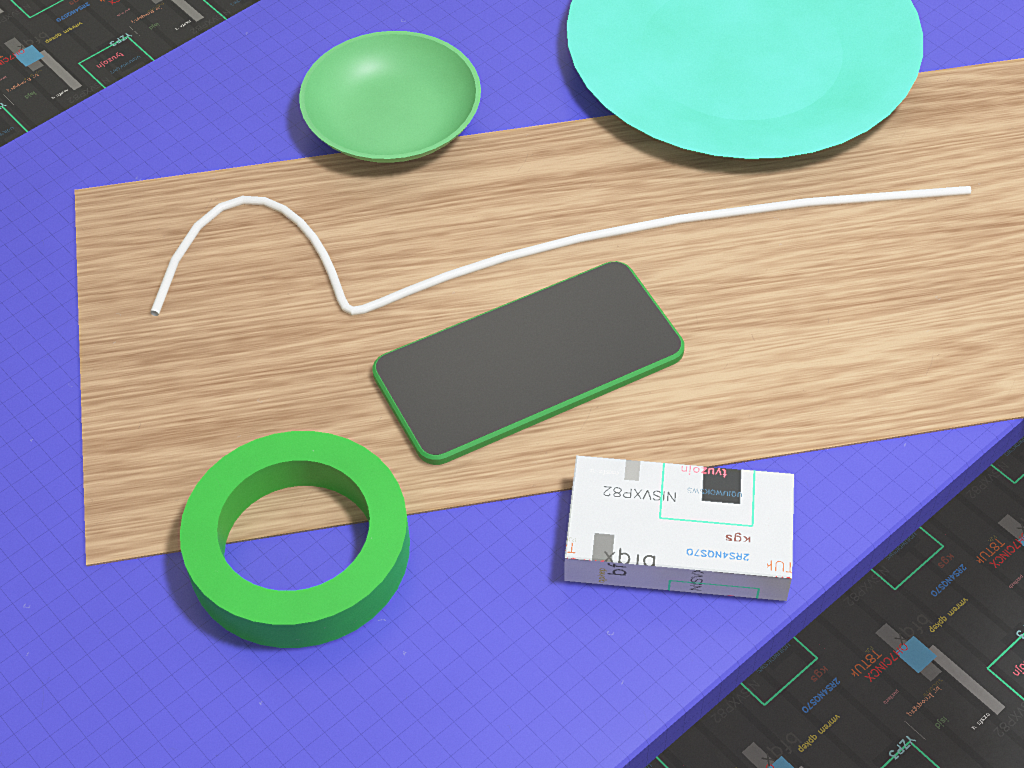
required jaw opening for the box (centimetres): 6.5
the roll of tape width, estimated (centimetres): 11.1
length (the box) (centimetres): 11.0
